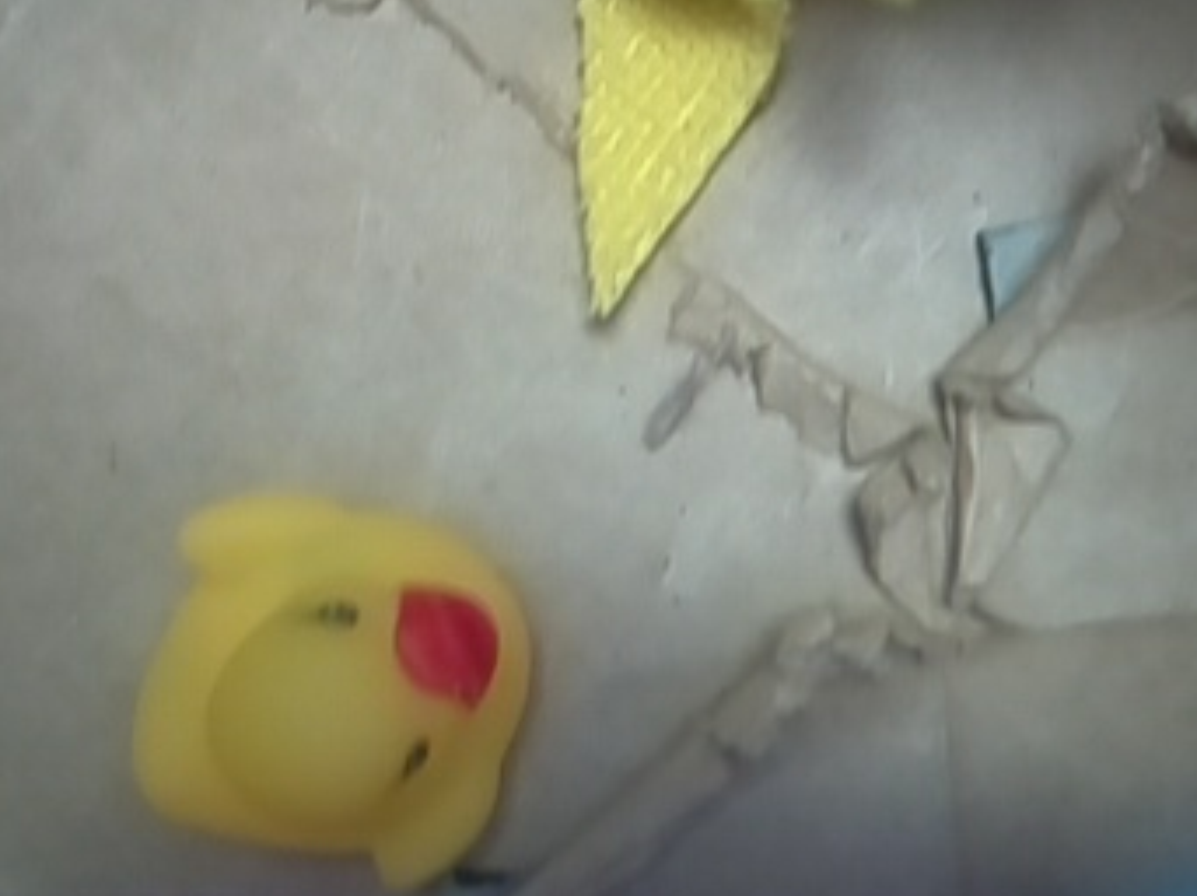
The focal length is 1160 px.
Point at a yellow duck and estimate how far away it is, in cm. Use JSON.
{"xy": [341, 673], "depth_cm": 8.6}
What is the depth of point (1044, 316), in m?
0.103
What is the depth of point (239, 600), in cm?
9.6
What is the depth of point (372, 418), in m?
0.108
